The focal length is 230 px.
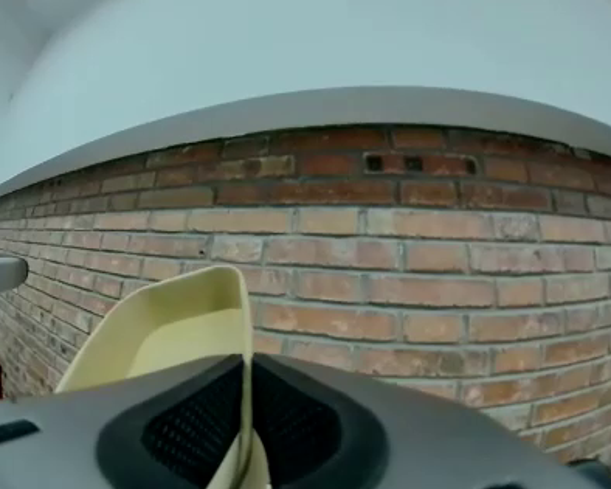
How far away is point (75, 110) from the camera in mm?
419

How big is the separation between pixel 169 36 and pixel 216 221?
0.52 m

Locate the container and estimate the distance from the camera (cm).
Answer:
[163,326], 16.1 cm

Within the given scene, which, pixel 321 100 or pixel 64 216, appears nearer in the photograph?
pixel 321 100

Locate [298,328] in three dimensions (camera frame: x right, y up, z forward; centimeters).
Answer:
(-0.9, -14.2, 38.9)

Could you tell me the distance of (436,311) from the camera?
0.37 meters

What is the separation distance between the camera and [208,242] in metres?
0.44

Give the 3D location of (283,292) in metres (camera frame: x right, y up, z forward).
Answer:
(-0.038, -0.084, 0.405)

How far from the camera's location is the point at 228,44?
36.4 centimetres

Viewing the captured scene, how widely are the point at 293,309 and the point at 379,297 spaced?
14.3cm

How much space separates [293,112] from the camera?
370 millimetres

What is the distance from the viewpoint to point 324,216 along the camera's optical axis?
0.42 metres

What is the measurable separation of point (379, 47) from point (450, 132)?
215mm

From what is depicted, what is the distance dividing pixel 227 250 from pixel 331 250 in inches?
7.67

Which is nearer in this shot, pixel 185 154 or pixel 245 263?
pixel 245 263

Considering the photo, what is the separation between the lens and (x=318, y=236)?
42.1 cm

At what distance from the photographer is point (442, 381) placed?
1.143ft
